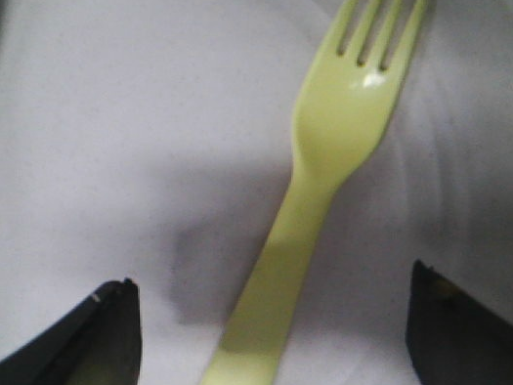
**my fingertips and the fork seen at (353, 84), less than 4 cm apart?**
no

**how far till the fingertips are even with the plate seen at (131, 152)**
40 mm along the approach axis.

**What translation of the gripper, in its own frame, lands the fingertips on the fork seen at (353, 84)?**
Move the gripper 22 mm right, 49 mm up and 35 mm forward.

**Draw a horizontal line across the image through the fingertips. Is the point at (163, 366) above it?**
No.

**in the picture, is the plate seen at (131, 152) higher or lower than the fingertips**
The plate seen at (131, 152) is higher in the picture.

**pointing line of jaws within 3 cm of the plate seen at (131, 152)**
no

